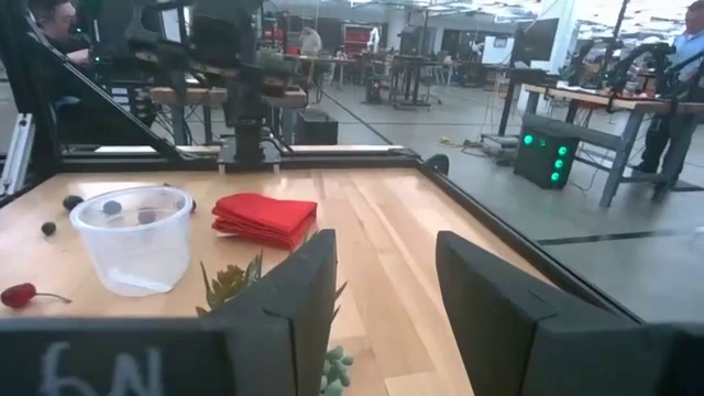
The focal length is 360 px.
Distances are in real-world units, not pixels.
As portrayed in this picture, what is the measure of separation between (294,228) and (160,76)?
253mm

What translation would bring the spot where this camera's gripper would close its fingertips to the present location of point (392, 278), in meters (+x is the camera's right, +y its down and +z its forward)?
(0.039, 0.081, 0.324)

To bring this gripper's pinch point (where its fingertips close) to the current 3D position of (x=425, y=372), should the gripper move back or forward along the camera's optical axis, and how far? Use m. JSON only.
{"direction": "forward", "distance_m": 0.196}

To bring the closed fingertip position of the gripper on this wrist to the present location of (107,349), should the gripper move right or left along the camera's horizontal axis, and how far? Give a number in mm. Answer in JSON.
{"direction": "left", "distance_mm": 35}

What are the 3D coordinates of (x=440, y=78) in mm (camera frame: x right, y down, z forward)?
(1183, -1567, 4710)

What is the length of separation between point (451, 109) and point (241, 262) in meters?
4.724

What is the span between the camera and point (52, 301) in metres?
0.352

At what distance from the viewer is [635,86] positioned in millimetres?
2927

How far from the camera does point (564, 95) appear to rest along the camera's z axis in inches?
114.15

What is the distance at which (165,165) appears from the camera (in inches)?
28.95

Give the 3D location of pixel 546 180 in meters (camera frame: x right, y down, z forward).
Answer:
(1.842, -0.150, 3.346)

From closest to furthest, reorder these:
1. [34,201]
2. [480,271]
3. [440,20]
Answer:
[480,271], [34,201], [440,20]

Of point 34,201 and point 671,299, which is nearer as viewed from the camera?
point 34,201

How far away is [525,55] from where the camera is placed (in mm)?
3730

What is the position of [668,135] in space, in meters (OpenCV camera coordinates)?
(2.953, -0.567, 3.280)

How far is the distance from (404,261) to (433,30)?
4.692 metres

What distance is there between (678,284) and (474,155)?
246.1 cm

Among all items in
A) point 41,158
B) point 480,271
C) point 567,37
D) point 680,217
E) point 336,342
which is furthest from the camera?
point 567,37

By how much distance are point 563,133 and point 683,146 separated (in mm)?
1075

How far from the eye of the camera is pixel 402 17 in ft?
14.545

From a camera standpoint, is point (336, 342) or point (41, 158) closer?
point (336, 342)

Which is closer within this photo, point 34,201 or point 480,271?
point 480,271

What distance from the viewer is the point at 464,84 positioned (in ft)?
15.381

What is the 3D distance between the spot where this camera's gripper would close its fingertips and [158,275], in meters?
0.344

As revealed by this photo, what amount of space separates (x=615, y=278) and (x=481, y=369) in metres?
2.505

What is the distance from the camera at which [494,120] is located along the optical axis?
14.749 ft

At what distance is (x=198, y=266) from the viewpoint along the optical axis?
1.399ft
